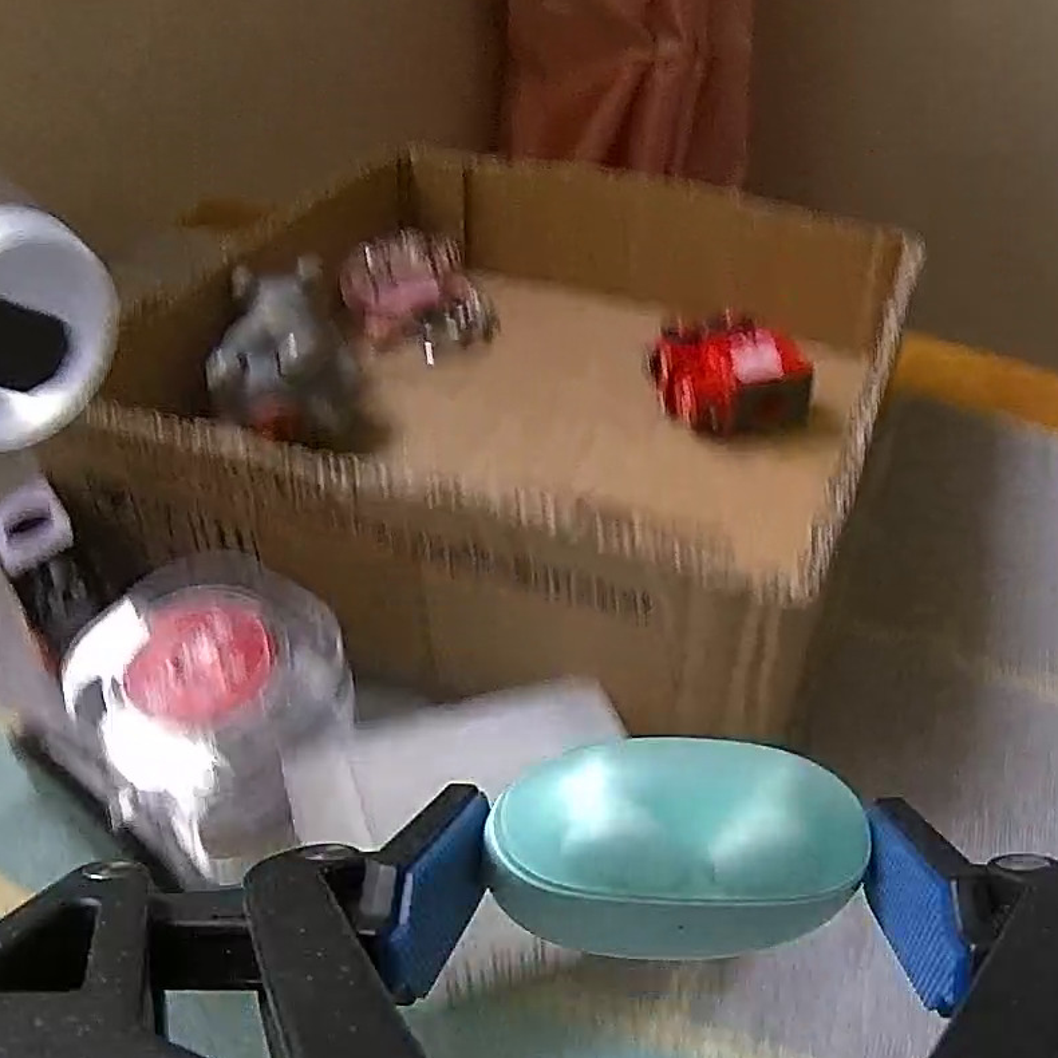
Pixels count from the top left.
how wide would u say the red toy near 730,372 is
Report lengths in centimeters. Roughly is fine. Digits only.
6

The red label near 202,663 — depth in centimeters? Roughly is fine. Digits only.
25

